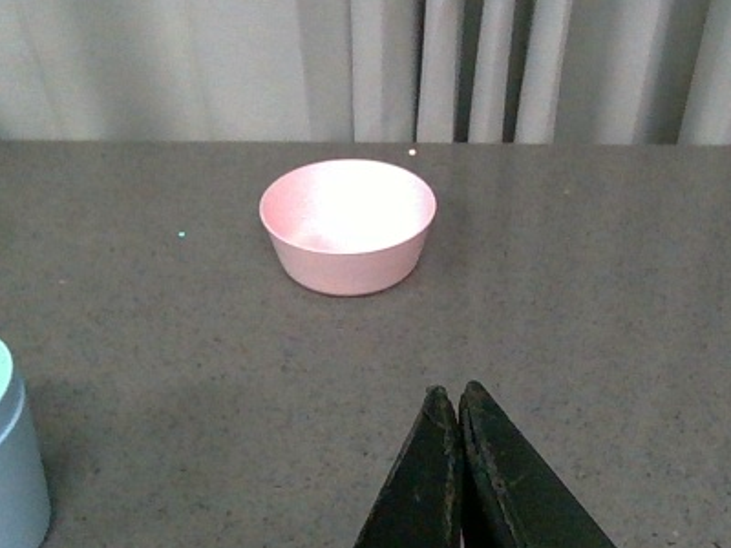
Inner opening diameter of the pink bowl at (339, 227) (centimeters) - 11.6 cm
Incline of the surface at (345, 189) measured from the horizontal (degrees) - 60 deg
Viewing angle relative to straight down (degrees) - 54 deg
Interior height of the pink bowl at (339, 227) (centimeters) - 4.4 cm
